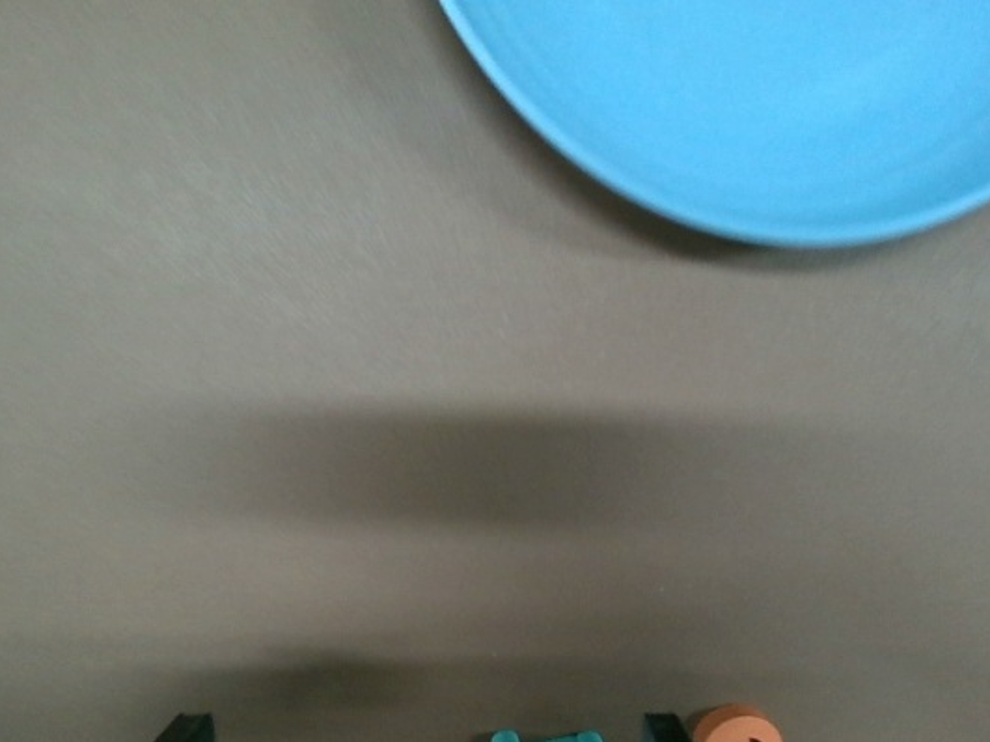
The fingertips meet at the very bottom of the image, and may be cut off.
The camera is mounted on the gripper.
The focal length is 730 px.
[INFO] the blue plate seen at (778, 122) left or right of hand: right
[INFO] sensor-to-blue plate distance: 0.18m
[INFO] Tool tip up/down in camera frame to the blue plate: up
